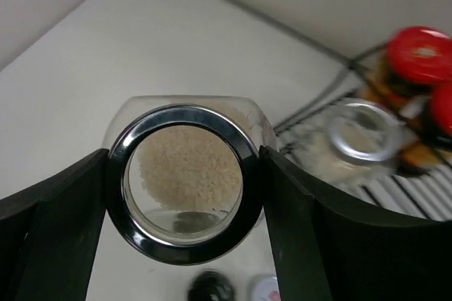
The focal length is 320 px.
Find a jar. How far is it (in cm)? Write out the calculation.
Location: (415, 63)
Opposite edges: (392, 106), (436, 29)
Apparent span = √((436 - 392)² + (106 - 29)²) = 89 px
Actual span ≈ 8.4 cm
Depth = focal length · actual span / apparent span = 320 · 8.4 / 89 = 30.2 cm
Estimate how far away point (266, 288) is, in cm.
38.8
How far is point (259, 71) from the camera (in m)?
0.637
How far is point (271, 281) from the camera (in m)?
0.392
